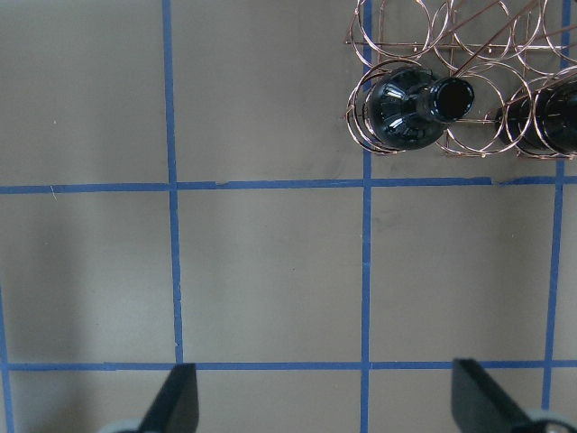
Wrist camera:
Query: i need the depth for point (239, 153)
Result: around 526 millimeters
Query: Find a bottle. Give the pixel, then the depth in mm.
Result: (411, 108), 329 millimeters
